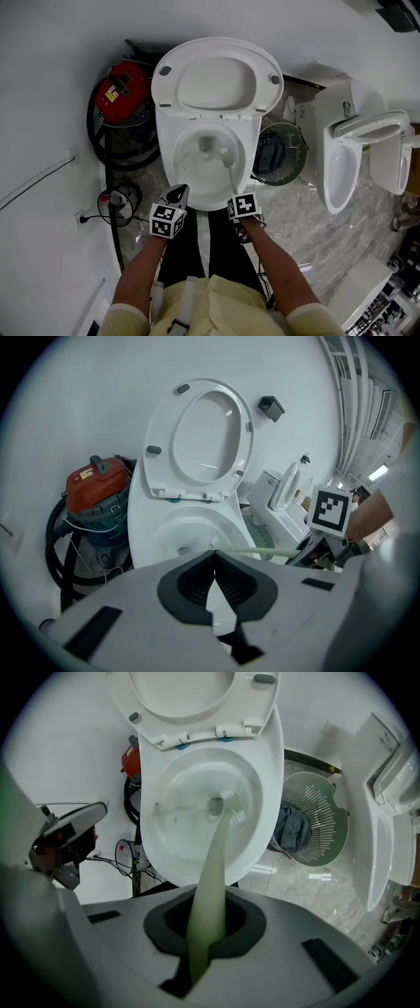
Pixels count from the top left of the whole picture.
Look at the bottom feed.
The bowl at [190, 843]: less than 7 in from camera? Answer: Nope.
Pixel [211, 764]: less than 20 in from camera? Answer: Yep.
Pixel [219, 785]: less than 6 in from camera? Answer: Nope.
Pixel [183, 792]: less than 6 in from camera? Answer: Nope.
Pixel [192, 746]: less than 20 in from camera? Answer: Yep.
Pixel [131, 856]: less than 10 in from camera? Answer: Nope.
